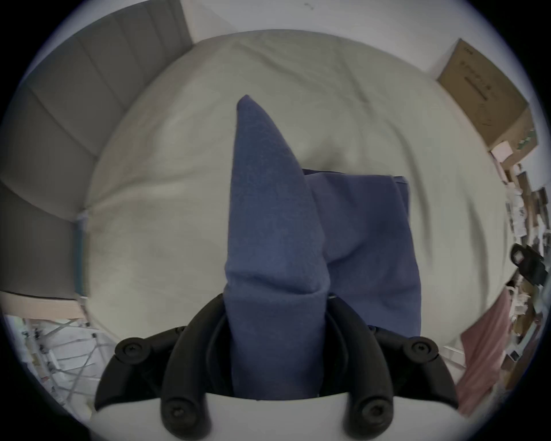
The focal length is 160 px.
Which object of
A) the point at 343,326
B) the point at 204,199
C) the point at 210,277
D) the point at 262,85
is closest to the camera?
the point at 343,326

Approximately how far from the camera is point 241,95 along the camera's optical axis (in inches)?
8.28

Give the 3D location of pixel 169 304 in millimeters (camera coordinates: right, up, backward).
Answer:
(-115, -90, -137)

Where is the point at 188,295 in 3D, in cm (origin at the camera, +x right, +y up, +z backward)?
(-8.8, -7.5, -13.9)

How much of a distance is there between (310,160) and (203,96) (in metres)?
0.235

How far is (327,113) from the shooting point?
0.632 ft

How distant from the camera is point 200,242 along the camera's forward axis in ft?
0.500

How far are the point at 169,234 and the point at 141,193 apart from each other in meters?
0.084

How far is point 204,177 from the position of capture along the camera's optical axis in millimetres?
171

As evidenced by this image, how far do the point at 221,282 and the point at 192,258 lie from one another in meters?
0.039

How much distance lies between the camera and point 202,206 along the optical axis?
16.2cm

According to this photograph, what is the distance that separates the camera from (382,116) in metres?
0.194

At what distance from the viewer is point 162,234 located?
156 mm

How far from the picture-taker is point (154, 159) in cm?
18.6

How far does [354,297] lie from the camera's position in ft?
0.478

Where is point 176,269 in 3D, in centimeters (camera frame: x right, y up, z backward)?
(-10.4, -5.1, -14.6)

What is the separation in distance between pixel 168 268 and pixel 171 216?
0.190 ft

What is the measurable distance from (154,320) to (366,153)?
12.82 inches

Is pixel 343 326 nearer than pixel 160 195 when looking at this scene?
Yes

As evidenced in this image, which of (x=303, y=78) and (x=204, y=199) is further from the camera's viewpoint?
(x=303, y=78)

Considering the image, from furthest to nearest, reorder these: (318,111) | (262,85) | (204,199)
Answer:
(262,85) > (318,111) > (204,199)

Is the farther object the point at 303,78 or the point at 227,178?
the point at 303,78

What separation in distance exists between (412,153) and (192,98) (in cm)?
38.1
